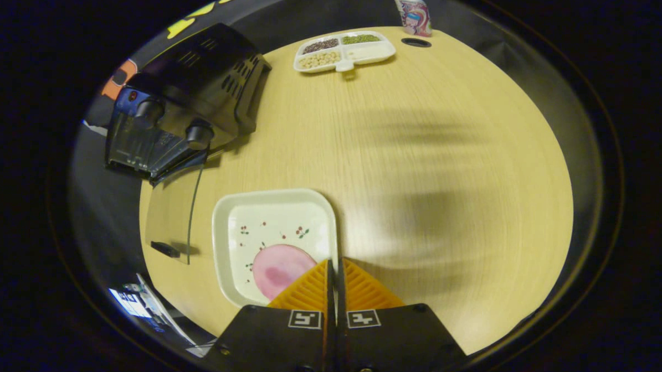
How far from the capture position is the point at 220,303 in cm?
16.5

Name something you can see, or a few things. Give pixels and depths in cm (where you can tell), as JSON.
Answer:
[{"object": "pink food", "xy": [278, 269], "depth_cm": 14.3}, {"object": "white plate", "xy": [264, 222], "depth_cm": 16.4}, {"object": "electric oven", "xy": [182, 101]}]

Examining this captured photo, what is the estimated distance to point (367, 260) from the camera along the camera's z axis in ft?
0.433

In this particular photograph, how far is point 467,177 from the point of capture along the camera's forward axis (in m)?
0.122

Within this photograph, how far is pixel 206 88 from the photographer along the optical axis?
126 mm

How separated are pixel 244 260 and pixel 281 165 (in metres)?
0.124

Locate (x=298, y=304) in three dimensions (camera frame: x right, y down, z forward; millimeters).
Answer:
(-19, 76, 79)

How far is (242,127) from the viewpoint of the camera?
0.634 ft

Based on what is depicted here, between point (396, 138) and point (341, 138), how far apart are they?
0.172ft

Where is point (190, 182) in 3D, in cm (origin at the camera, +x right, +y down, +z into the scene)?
(-24.2, -1.1, 23.4)

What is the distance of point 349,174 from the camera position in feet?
0.510

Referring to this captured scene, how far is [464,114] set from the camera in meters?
0.134

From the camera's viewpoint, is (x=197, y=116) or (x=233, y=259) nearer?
(x=197, y=116)

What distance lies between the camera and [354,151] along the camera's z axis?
0.159m

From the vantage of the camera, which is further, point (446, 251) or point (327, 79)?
point (327, 79)

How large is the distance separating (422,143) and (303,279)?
161 mm

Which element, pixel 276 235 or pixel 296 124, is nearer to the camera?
pixel 276 235

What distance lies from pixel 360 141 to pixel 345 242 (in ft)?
0.339
